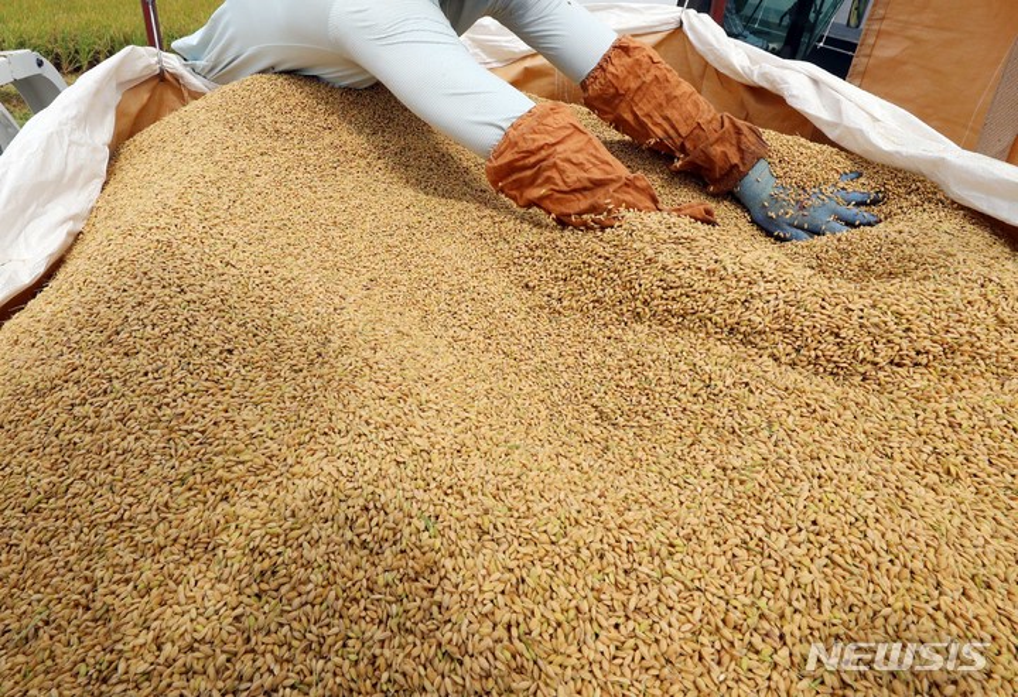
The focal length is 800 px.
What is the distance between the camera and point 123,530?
Approximately 55.2 cm.
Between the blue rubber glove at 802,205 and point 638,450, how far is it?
Approximately 44.6 cm.
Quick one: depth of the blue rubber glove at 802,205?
Approximately 91.3 cm.
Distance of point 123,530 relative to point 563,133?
Approximately 53.7 cm.
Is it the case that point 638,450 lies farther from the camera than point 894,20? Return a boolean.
False
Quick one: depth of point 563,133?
Approximately 80.8 cm.
